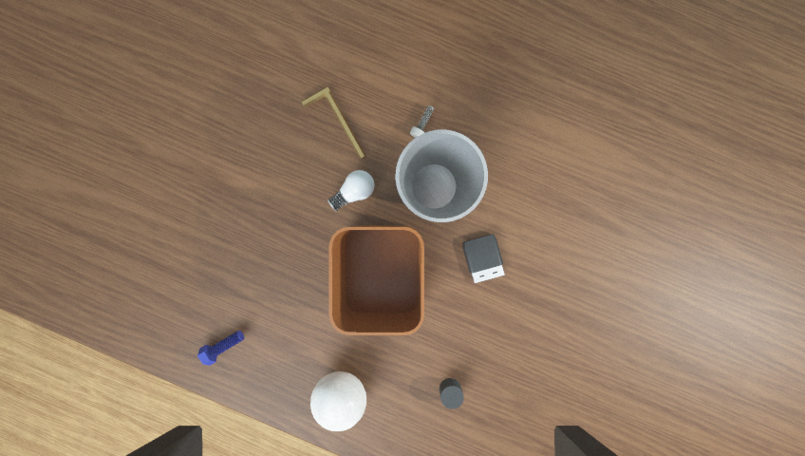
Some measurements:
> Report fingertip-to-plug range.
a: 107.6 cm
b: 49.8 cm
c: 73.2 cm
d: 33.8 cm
d: 33.8 cm
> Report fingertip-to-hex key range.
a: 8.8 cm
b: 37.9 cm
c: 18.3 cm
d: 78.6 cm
b: 37.9 cm
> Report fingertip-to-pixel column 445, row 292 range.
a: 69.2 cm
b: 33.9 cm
b: 33.9 cm
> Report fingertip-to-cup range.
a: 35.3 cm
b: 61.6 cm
a: 35.3 cm
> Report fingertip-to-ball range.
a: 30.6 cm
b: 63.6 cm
a: 30.6 cm
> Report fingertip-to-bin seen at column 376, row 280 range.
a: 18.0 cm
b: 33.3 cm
b: 33.3 cm
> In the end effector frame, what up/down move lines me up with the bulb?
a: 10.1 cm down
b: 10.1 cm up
b: 10.1 cm up
